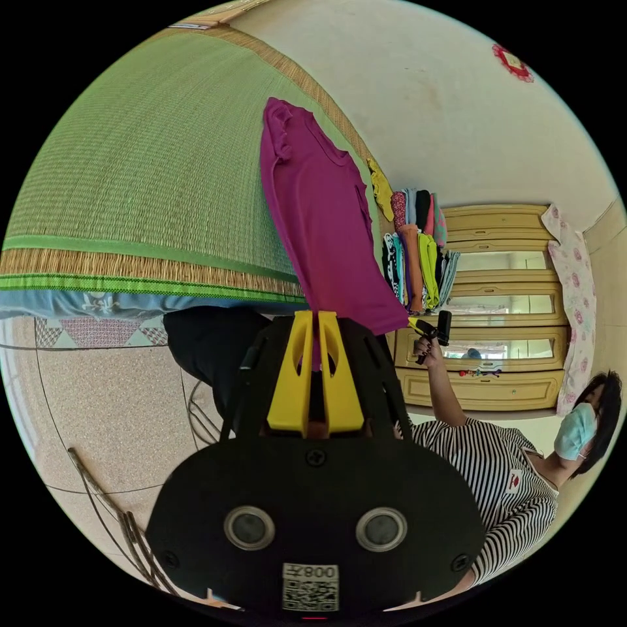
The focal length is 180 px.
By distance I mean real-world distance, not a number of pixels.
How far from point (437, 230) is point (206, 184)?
1437 millimetres

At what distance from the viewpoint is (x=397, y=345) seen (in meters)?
1.68

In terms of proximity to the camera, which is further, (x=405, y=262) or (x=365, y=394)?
(x=405, y=262)

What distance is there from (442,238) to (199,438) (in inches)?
75.27

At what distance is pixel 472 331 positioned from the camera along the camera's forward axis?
1.30 m

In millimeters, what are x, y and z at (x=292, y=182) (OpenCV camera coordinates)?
(-48, -287, 322)

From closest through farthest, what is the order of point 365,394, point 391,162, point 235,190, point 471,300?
point 365,394 < point 235,190 < point 391,162 < point 471,300

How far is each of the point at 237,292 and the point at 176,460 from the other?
2.969 feet

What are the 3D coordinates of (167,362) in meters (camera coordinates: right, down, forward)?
(-0.597, 0.172, 0.591)

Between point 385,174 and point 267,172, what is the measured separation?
1326 mm

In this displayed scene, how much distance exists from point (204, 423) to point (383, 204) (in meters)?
1.50

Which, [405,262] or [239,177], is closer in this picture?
[239,177]

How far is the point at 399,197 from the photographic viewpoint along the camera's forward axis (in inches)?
43.75

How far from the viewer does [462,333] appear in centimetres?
136.2

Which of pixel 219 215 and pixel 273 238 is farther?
pixel 273 238

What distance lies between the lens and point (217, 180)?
0.21 m

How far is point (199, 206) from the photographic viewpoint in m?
0.20

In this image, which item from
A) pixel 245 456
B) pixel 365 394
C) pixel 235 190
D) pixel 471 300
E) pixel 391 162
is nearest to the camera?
pixel 245 456

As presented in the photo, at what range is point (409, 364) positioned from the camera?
1599mm

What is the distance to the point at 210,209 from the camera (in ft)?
0.69

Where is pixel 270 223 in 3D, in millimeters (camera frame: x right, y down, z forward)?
(-82, -174, 302)

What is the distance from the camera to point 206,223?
0.21 meters

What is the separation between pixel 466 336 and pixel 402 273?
111.0cm
